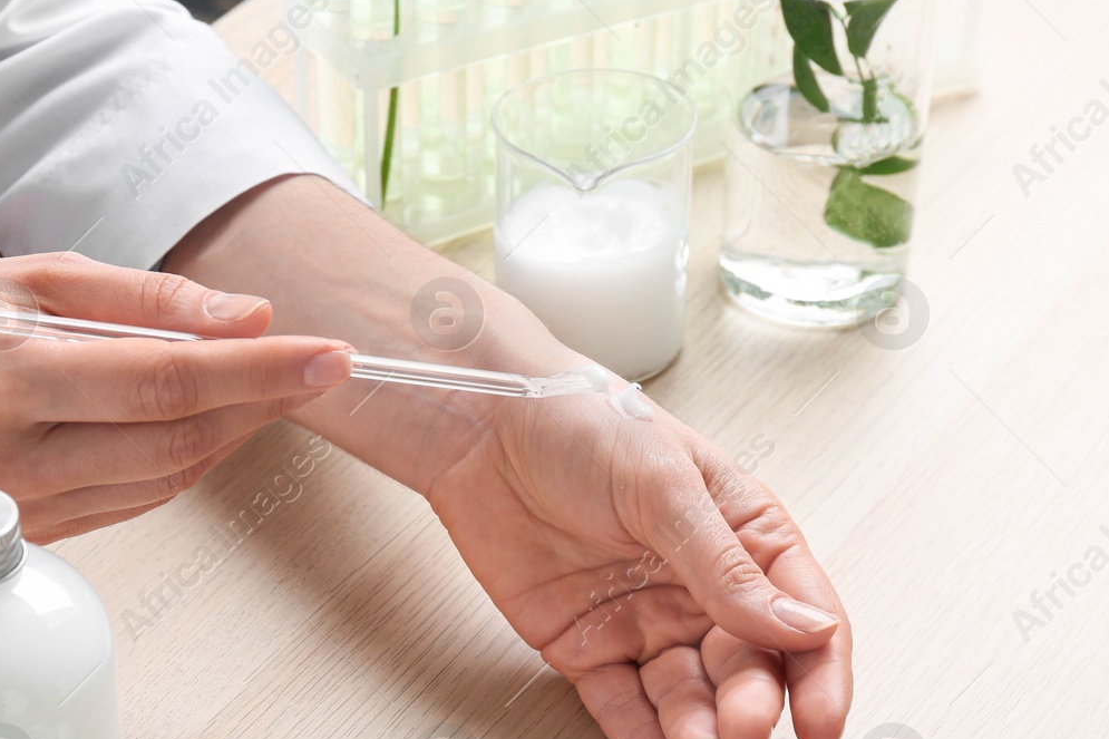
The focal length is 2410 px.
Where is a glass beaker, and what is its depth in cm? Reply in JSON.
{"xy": [599, 213], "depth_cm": 78.3}
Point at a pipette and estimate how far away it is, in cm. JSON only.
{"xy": [100, 329], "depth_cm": 66.5}
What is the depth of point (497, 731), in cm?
66.4
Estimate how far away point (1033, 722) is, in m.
0.655
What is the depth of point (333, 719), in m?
0.666
